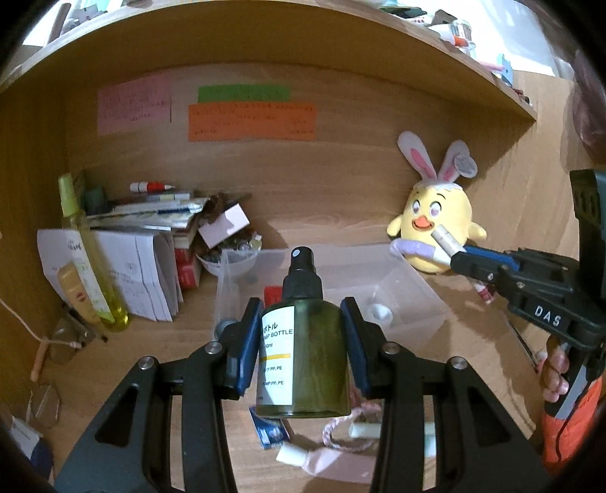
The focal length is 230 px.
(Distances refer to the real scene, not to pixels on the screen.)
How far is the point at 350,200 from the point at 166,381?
0.427 meters

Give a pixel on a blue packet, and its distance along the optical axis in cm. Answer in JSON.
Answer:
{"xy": [271, 430], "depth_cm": 16.6}

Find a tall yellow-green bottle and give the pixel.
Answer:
[81,243]

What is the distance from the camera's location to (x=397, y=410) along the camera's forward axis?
4.8 centimetres

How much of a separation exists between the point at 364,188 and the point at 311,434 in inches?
16.22

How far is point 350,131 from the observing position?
37.1cm

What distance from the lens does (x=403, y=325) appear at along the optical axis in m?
0.211

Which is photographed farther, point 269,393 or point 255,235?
point 255,235

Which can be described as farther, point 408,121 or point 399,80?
point 408,121

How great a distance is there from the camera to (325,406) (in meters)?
0.072

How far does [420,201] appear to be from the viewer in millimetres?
387

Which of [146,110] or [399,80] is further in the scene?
[399,80]

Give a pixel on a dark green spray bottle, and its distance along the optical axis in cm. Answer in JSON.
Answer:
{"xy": [305, 349], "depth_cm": 8.5}

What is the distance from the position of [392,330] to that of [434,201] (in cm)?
26.7

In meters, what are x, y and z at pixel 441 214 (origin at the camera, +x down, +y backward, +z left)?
(-0.054, -0.351, -0.241)

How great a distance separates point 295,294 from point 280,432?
0.539ft

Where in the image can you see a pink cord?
[341, 421]

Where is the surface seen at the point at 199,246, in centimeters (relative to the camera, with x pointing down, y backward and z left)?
(0.2, -32.9, 15.7)

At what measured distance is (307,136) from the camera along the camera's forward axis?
0.360 meters

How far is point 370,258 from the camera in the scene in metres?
0.356

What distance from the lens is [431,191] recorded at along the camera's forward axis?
14.54 inches
